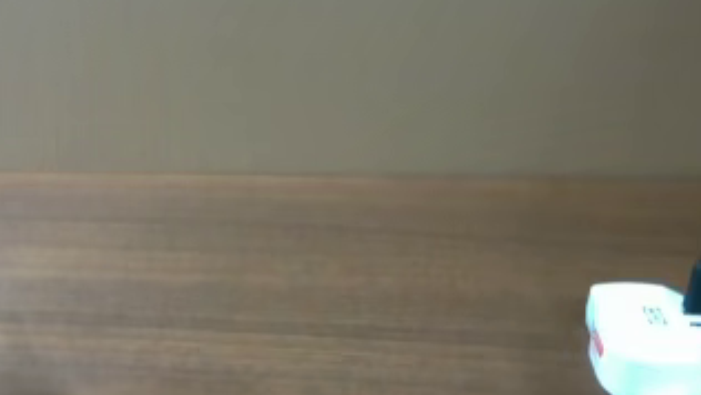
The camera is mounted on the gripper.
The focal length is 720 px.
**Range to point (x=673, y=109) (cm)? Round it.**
About 60 centimeters

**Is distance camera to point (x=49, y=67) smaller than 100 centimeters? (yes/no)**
Yes

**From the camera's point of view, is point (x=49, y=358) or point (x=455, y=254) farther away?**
Point (x=455, y=254)

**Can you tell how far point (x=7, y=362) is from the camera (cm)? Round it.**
About 41 centimeters

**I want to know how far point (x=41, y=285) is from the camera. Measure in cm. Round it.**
About 49 centimeters

